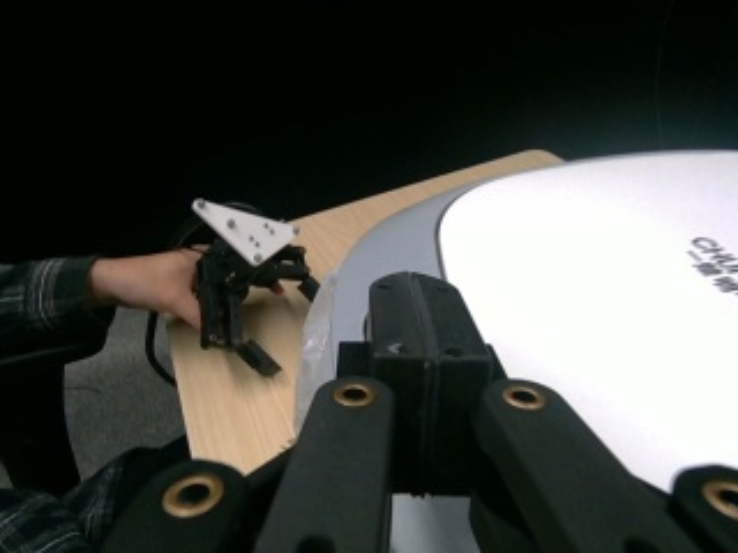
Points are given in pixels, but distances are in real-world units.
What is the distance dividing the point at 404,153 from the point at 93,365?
1.080 meters

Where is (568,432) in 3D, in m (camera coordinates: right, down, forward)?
(0.025, 0.020, 0.064)

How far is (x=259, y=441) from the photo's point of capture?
16.06 inches

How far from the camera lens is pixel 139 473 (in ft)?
1.604

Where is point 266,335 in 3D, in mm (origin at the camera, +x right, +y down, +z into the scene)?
(-104, 60, 507)

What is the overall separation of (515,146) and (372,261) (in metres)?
1.273

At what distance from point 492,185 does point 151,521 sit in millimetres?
181

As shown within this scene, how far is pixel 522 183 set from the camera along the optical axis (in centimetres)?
20.5

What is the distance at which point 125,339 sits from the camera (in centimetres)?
152.6

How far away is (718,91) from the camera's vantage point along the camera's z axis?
1295 mm

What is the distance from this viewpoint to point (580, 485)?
5.6 cm

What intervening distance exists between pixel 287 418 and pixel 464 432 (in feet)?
1.201

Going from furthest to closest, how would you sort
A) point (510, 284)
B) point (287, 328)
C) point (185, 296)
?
1. point (287, 328)
2. point (185, 296)
3. point (510, 284)

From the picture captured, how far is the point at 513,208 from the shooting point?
0.190 m

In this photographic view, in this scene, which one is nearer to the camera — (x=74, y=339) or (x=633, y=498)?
(x=633, y=498)

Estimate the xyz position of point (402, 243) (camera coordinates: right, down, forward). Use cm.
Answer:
(1.2, -1.2, 18.4)

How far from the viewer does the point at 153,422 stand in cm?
127.1

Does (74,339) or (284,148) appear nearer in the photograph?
(74,339)

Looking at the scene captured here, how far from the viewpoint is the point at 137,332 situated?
60.89 inches

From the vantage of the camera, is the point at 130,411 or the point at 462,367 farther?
the point at 130,411

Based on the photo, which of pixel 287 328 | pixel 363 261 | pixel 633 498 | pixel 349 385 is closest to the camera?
pixel 633 498

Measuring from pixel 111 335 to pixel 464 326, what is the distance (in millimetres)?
1686

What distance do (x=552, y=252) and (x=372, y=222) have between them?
50.3cm
